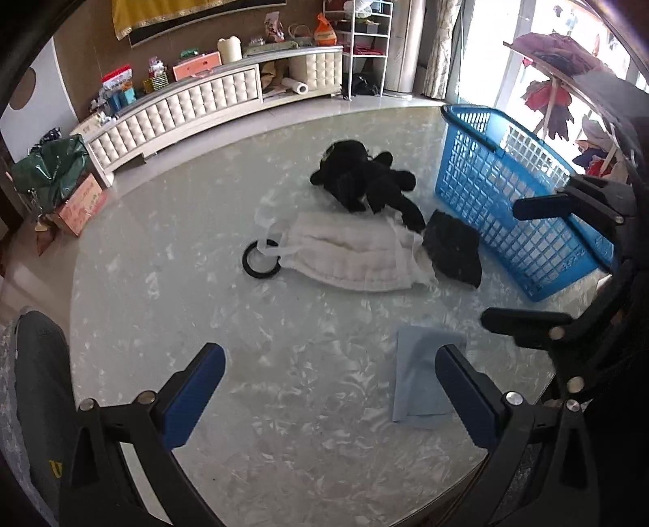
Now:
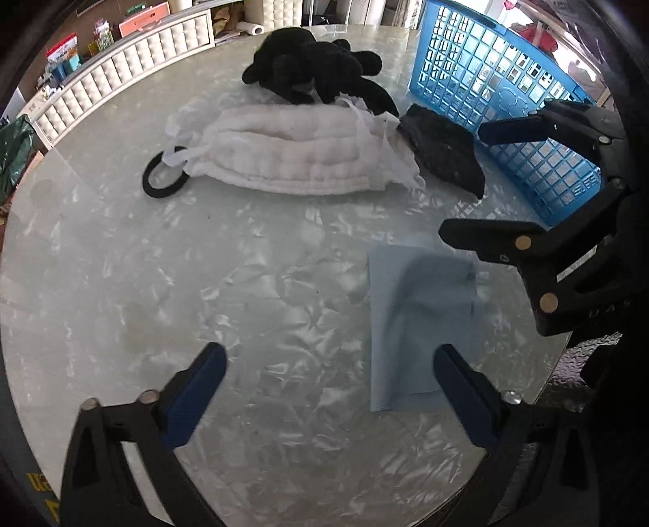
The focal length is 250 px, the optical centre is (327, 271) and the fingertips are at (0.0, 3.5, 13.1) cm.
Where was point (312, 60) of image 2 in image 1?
[366, 181]
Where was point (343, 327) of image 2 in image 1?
[379, 373]
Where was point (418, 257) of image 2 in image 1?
[429, 333]
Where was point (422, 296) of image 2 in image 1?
[429, 357]
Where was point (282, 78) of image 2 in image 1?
[343, 191]
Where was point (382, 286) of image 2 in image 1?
[404, 350]
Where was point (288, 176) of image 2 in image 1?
[351, 278]
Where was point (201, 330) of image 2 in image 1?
[292, 369]
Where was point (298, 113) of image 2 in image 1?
[357, 230]
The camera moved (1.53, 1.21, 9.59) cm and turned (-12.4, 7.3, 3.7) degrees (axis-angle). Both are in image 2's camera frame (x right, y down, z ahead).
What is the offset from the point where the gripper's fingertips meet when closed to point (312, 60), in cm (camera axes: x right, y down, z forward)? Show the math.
Match in image 1: (366, 181)
Lens distortion: too large to triangulate
Depth by eye: about 15.2 cm
Right of the camera: about -1.2 cm
Down from the camera: about -17.6 cm
From the fingertips = (right, down, depth) - fingertips = (-1.2, -17.6, 15.2) - (0.0, 3.5, 13.1) = (-1.2, -21.1, 2.1) cm
Would closing now pinch that exact spot? no
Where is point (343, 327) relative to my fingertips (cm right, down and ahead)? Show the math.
Match in image 1: (379, 373)
Lens distortion: too large to triangulate
Depth by eye: about 13.2 cm
Right of the camera = (x - centre x) * depth / focal length = (343 - 327) * 13.2 / 250 = 0.8 cm
Down from the camera = (y - centre y) * depth / focal length = (327 - 271) * 13.2 / 250 = 3.0 cm
From the fingertips = (right, down, depth) - fingertips = (0.8, 3.0, 13.2) - (0.0, 3.5, 13.1) = (0.8, -0.5, 0.1) cm
Would closing now pinch that exact spot? yes
